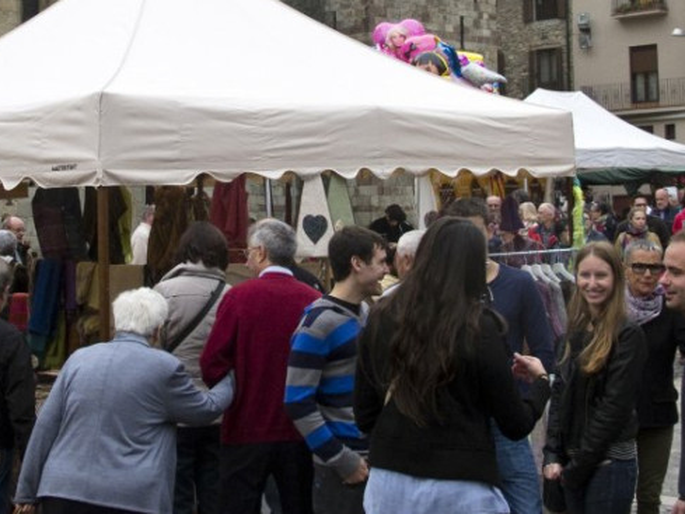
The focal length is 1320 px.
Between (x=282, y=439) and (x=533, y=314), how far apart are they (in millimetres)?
1200

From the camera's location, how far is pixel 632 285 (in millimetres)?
5772

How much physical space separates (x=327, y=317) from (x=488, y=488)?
135 cm

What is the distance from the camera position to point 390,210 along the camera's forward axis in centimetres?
1221

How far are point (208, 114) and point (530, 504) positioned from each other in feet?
8.90

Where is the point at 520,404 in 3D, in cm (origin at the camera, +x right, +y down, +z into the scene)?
(51, 42, 379)

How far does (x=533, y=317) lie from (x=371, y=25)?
65.3 ft

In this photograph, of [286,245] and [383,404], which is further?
[286,245]

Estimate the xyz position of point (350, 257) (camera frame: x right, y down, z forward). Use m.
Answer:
(0.03, 0.00, 5.04)

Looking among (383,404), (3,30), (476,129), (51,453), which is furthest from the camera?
(3,30)

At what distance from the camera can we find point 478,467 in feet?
12.3

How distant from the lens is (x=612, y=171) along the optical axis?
888 inches

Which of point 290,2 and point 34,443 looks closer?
point 34,443

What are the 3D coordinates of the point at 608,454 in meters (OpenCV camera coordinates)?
(0.99, 0.73, 4.97)

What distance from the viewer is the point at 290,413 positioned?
16.2 feet

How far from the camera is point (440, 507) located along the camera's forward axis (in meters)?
3.74

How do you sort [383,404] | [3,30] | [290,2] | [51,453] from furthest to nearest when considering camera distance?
[290,2], [3,30], [51,453], [383,404]

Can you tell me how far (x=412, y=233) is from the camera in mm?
5688

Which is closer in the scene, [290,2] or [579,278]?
[579,278]

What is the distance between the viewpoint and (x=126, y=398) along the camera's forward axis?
15.9 feet

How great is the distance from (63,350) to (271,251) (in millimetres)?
3090

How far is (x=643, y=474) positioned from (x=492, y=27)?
22993mm

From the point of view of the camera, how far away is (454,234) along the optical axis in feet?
12.4
